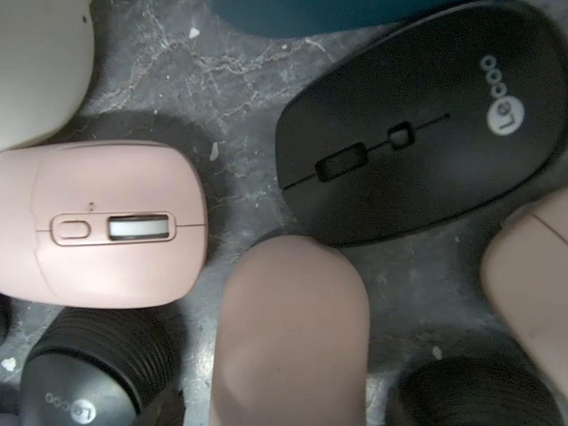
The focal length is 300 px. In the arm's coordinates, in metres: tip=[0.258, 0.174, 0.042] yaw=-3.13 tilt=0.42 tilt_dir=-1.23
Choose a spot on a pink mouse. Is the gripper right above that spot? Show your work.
Pink mouse: at (292, 355)
Spot straight below the gripper: (289, 401)
Gap right in the picture ≈ 0.001 m
Gap up in the picture ≈ 0.013 m
Picture right, in the arm's axes = (cos(yaw), sin(yaw)) = (cos(-3.13), sin(-3.13)) = (-1.000, -0.012)
Picture up, in the arm's axes = (-sin(yaw), cos(yaw)) = (0.012, -1.000)
Move = gap right · picture right + gap up · picture up = 0.001 · (-1.000, -0.012) + 0.013 · (0.012, -1.000) = (-0.001, -0.013) m
Goal = tip + move = (0.258, 0.174) + (-0.001, -0.013) = (0.257, 0.161) m
Length of the move = √((-0.001)² + (-0.013)²) = 0.013 m
Lined up (within 0.02 m)? 0.013 < 0.02, so yes
